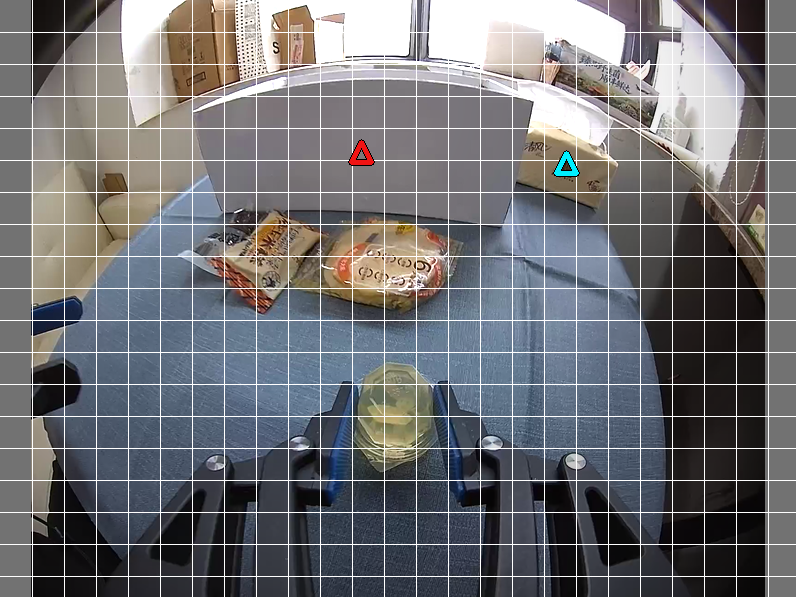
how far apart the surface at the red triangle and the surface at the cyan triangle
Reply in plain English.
Just about 24.4 cm.
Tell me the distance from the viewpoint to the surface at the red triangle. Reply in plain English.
Roughly 19.2 cm.
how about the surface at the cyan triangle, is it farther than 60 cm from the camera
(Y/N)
N.
